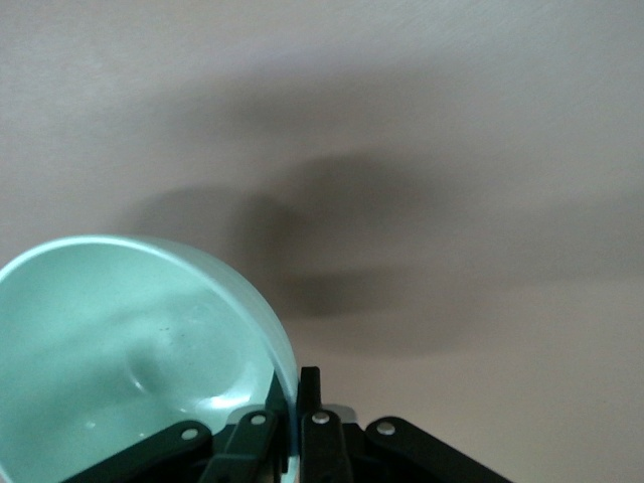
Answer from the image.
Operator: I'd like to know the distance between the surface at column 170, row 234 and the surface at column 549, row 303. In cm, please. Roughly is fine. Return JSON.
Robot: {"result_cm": 22}
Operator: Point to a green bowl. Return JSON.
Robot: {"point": [142, 352]}
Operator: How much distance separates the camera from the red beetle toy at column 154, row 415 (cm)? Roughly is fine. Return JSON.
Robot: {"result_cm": null}
